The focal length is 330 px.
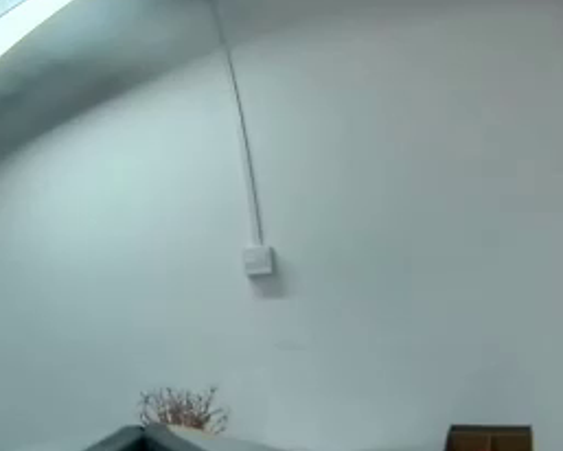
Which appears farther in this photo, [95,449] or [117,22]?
[117,22]

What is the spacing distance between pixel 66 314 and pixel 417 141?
146.7 centimetres

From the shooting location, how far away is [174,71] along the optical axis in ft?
4.321

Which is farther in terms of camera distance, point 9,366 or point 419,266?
point 9,366

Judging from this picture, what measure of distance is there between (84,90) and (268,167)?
109.0cm

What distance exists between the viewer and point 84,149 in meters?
1.336

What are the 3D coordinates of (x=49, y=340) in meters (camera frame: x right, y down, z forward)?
(-1.006, 0.523, 1.158)

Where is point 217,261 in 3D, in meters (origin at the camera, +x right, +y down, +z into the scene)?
(-0.207, 0.120, 1.099)

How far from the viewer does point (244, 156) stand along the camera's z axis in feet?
3.815

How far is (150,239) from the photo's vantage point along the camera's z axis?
1165 millimetres

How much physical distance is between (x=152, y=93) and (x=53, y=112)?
66.6 cm

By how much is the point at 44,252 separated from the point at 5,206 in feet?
1.656

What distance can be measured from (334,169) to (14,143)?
176.2 centimetres

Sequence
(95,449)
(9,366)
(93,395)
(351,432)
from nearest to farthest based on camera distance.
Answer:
(95,449) → (351,432) → (93,395) → (9,366)

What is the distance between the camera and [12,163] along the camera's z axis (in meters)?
1.459

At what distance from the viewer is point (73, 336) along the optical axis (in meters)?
1.141

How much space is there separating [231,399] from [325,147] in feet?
2.829

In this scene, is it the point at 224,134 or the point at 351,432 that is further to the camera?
the point at 224,134

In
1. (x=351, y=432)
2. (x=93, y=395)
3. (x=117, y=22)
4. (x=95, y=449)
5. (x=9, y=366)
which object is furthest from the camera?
(x=117, y=22)

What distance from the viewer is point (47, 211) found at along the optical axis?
1312mm

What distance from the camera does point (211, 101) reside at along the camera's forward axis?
123.7 cm

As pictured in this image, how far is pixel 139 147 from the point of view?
126.8 centimetres

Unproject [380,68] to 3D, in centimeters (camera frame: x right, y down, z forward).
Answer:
(35.1, -51.4, 113.4)
